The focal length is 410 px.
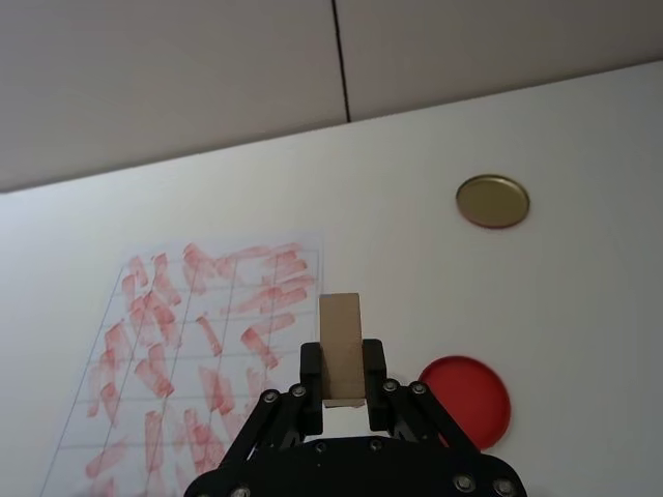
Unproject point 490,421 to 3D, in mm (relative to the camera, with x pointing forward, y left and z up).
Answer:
(272, -108, -116)

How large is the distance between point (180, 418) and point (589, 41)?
55.9 cm

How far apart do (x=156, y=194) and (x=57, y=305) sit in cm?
15.3

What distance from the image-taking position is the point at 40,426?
31.7cm

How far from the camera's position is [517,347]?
30.3 cm

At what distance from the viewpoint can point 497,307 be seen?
324 mm

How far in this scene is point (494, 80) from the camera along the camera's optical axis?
0.48 meters

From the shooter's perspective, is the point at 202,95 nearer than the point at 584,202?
No

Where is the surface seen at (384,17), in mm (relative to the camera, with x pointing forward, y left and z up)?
(403, -55, 230)

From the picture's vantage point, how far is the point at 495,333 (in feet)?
1.02

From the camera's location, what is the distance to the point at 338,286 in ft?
1.17

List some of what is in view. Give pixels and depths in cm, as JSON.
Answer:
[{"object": "stamp", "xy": [341, 335], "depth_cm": 15.8}, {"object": "brass-coloured disc", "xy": [492, 200], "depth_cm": 38.7}]

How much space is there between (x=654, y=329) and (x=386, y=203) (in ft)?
0.77

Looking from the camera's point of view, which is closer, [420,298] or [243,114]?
[420,298]

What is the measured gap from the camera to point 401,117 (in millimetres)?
484

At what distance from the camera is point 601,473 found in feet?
0.82

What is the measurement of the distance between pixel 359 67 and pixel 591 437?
391 mm

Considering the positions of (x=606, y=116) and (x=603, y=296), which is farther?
(x=606, y=116)
